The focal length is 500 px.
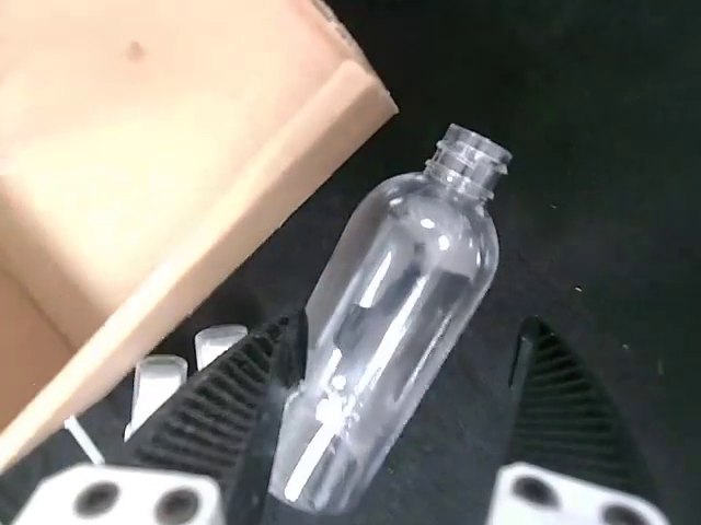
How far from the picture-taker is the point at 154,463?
0.08 meters

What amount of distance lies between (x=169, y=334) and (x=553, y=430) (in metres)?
0.14

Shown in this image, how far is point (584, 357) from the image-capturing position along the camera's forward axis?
0.16 m

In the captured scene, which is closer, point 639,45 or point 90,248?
point 639,45

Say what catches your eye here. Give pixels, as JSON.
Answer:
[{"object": "bottles", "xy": [394, 306]}]

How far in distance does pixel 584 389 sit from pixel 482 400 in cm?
7.1

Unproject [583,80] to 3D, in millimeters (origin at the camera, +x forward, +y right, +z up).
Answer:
(139, 67, 49)

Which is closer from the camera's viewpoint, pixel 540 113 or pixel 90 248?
pixel 540 113

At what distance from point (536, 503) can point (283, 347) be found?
0.06 meters

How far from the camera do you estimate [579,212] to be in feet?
0.48

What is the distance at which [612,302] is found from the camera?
15.0 centimetres

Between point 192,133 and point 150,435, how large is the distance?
0.11 metres

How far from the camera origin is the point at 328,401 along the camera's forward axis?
13.1 cm

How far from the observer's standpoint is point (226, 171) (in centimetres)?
16.8

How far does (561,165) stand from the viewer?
0.477 ft

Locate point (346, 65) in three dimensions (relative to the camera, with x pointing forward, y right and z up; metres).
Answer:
(0.100, 0.001, 0.038)

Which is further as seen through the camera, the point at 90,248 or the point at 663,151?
the point at 90,248

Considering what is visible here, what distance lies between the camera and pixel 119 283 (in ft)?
0.61
